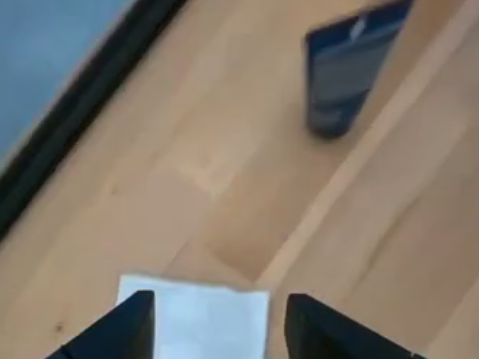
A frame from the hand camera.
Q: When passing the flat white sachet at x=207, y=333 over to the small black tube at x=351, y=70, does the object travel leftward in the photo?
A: no
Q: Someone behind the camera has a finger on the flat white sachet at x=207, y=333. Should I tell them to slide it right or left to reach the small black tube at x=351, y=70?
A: right
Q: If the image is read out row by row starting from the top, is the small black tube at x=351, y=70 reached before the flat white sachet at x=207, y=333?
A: yes
